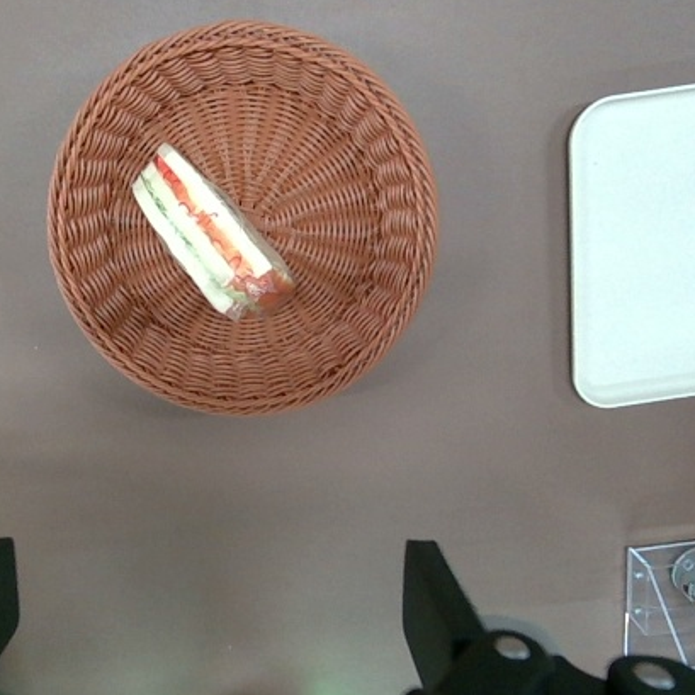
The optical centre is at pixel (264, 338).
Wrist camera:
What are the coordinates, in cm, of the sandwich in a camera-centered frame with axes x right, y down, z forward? (-3.4, -7.3, 45.0)
